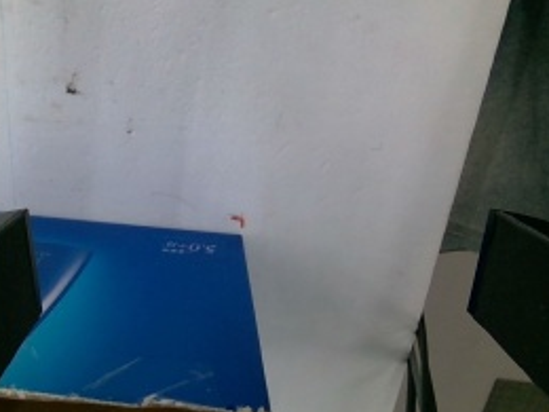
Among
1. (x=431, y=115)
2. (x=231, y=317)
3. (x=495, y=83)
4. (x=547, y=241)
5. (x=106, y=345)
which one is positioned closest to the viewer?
(x=547, y=241)

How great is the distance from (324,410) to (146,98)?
0.927ft

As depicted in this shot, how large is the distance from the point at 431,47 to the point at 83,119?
8.62 inches

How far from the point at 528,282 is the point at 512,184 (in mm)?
360

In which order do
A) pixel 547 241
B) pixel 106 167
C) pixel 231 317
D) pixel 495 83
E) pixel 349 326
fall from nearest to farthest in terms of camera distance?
pixel 547 241 < pixel 231 317 < pixel 106 167 < pixel 349 326 < pixel 495 83

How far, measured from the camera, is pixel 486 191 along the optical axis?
42.1cm

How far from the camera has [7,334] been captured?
8.0 cm

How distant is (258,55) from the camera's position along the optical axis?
0.919ft

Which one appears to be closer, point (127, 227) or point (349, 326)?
point (127, 227)

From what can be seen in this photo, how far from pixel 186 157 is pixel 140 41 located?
76 millimetres

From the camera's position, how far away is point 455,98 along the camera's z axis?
308 mm

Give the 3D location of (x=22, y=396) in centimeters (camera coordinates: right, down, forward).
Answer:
(-8.8, 6.7, 14.8)

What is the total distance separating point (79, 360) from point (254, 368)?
70 millimetres

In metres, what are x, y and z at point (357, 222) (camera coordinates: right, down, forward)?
(0.056, 0.012, 0.327)

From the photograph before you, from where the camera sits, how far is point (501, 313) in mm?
98

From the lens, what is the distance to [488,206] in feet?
1.40

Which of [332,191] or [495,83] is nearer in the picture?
[332,191]

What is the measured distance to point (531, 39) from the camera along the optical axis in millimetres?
401

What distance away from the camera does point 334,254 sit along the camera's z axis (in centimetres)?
33.3

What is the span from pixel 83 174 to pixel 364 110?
7.30 inches

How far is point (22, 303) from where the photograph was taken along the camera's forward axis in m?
0.09

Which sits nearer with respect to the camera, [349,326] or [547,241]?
[547,241]

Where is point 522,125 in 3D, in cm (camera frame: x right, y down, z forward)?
(20.4, -6.6, 41.1)
